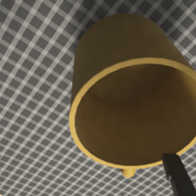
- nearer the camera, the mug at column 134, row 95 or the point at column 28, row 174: The mug at column 134, row 95
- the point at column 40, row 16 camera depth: 17.6 centimeters
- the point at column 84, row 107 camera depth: 17.8 centimeters
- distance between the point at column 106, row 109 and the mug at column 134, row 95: 3.1 centimeters
